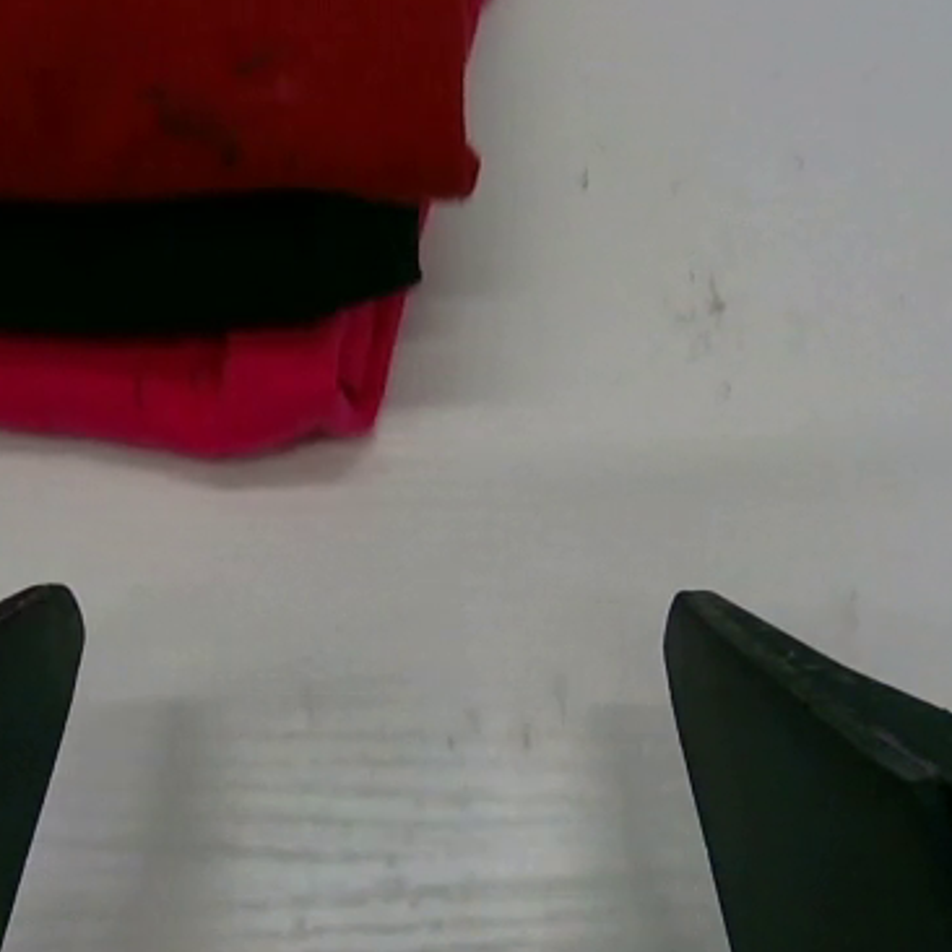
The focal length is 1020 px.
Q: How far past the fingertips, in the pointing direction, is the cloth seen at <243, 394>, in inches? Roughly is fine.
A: 2
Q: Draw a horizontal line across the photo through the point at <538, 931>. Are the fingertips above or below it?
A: above
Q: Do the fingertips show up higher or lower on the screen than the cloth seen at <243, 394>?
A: lower
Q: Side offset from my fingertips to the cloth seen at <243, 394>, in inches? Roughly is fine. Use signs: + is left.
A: +1
